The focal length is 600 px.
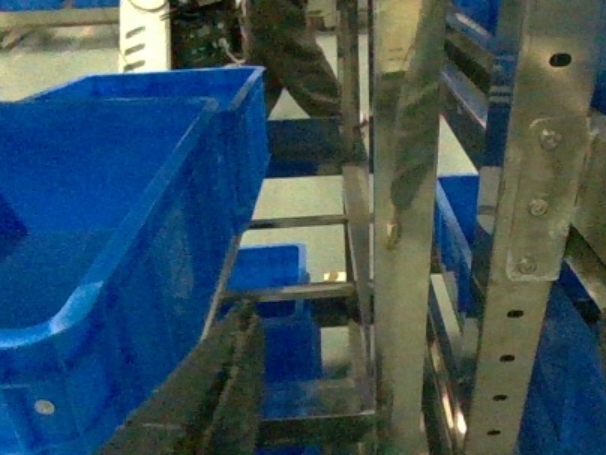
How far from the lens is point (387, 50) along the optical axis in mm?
299

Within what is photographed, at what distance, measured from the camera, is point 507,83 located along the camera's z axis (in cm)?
35.3

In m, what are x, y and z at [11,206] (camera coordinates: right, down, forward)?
(-0.363, -0.026, 0.787)

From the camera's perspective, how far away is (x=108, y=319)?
13.85 inches

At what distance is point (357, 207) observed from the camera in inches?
37.93

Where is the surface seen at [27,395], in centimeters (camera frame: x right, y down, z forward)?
(-13.0, 8.0, 29.8)

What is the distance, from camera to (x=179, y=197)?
19.93 inches

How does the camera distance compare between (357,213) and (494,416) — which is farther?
(357,213)

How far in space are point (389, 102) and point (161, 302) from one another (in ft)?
0.780

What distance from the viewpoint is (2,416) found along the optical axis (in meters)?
0.306

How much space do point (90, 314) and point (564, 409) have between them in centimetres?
44.1

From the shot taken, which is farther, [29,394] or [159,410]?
[29,394]

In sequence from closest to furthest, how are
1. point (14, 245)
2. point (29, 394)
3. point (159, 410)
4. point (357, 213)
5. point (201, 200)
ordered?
point (159, 410), point (29, 394), point (201, 200), point (14, 245), point (357, 213)

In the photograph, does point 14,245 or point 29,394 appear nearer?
point 29,394

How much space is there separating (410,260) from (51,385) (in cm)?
20.5

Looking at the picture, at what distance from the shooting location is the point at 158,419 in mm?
73

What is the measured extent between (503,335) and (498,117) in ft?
0.533

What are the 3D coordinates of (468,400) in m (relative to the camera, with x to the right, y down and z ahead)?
(0.140, 0.147, 0.498)

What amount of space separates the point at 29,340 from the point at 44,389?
0.084ft

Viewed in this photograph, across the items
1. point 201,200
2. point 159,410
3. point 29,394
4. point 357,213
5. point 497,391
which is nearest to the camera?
point 159,410

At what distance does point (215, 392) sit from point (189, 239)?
0.476 metres

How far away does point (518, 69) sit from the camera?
333 mm

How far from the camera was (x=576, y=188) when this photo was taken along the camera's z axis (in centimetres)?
38.4
